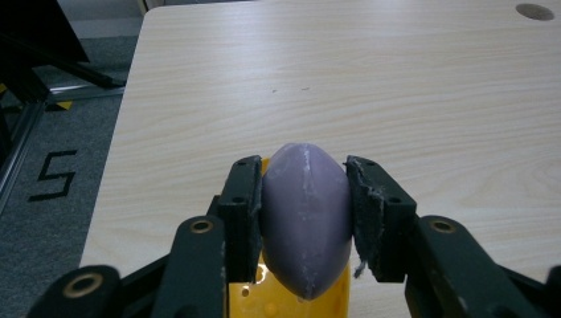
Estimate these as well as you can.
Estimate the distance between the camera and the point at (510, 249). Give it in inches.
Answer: Around 8.1 inches.
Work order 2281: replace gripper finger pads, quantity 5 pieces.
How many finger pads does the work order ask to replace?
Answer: The work order asks for 5 pieces.
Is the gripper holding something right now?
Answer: Yes, it is.
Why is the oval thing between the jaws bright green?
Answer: It isn't green; it's a dull purple.
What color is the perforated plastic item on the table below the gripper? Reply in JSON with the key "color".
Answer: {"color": "yellow-orange"}
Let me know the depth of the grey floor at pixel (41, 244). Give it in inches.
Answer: Around 31.9 inches.
